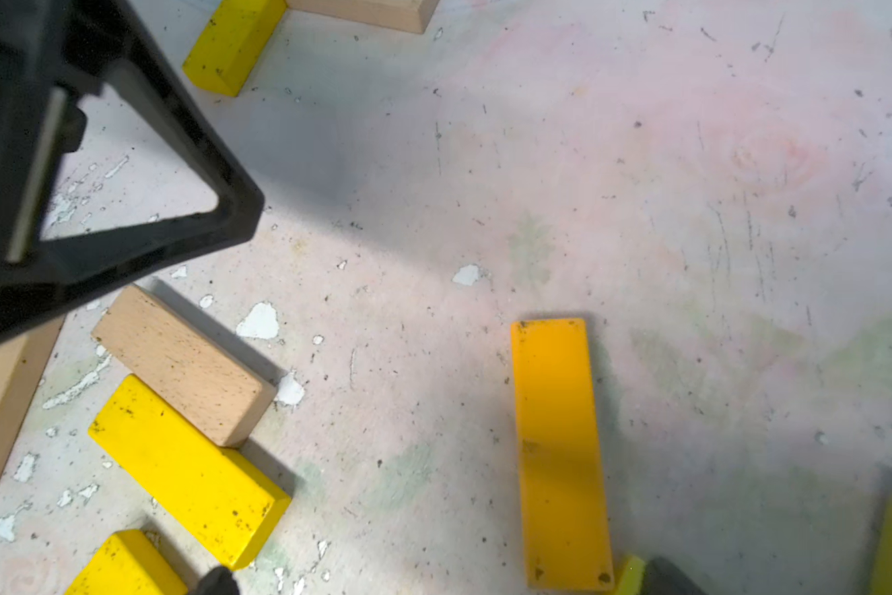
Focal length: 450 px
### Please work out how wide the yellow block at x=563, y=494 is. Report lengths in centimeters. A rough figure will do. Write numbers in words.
three centimetres

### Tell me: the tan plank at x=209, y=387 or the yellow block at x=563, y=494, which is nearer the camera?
the yellow block

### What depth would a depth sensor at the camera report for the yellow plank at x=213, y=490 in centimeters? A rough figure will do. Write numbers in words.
eighteen centimetres

